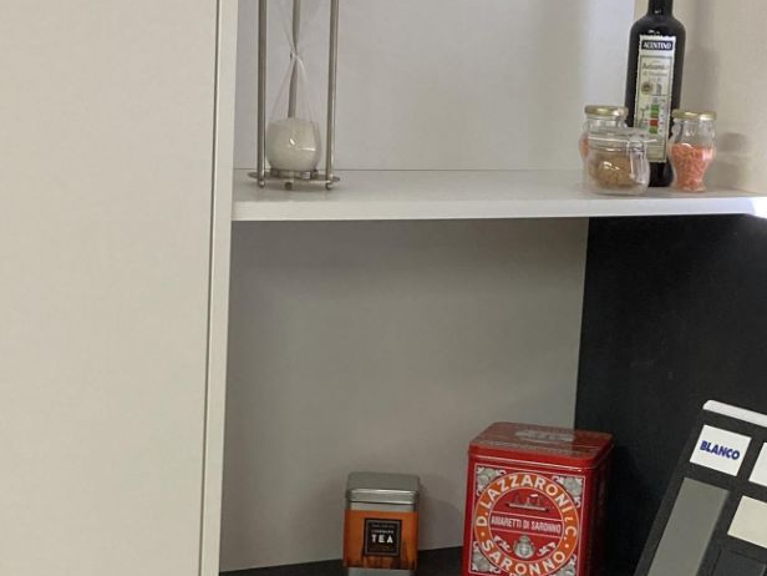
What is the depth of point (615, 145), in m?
2.197
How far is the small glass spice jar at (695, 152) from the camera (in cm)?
220.9
